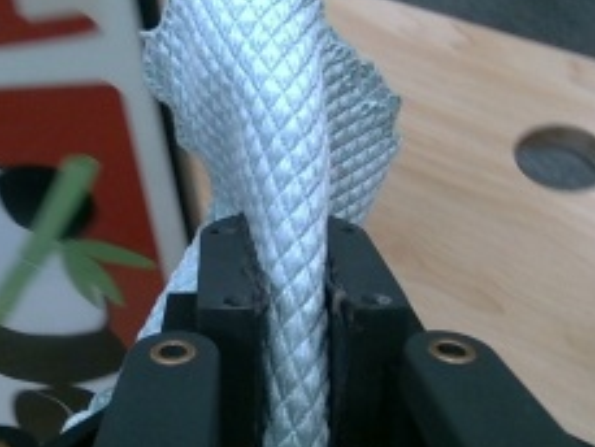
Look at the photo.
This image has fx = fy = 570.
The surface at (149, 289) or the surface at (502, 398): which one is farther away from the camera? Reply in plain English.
The surface at (149, 289) is further away.
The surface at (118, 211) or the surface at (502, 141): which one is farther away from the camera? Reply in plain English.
The surface at (502, 141) is further away.
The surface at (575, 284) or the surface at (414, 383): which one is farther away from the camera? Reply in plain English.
The surface at (575, 284) is further away.
